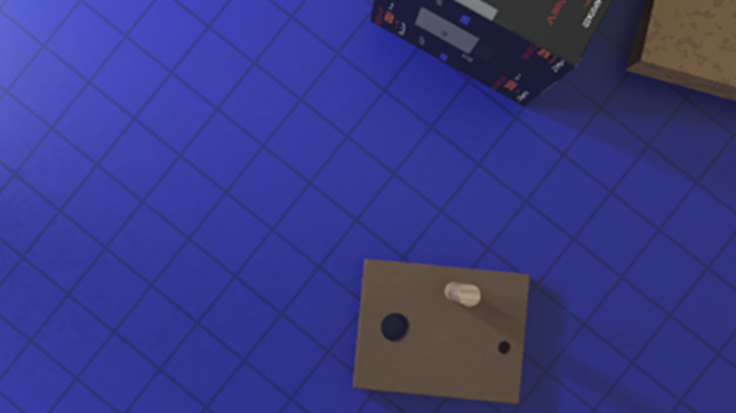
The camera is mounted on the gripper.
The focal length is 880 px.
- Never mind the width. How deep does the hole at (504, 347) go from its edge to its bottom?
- approx. 0.9 centimeters
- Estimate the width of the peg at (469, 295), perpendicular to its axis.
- approx. 0.8 centimeters
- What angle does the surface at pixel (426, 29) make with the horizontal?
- approx. 90 degrees
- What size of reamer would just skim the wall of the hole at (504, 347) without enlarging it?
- approx. 0.6 centimeters
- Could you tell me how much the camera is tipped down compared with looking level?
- approx. 85 degrees
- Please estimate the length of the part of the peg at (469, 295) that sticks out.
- approx. 4.0 centimeters
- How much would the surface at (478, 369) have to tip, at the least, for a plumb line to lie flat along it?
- approx. 90 degrees
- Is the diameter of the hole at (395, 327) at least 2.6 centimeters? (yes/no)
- no
